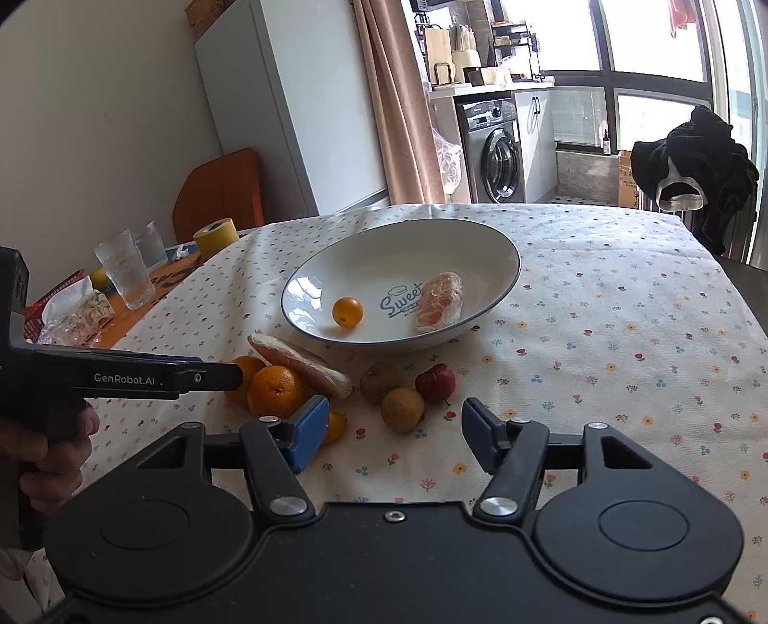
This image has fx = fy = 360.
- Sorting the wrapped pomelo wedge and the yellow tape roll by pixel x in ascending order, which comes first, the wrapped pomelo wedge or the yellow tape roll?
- The yellow tape roll
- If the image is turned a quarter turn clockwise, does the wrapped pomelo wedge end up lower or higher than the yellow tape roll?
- Lower
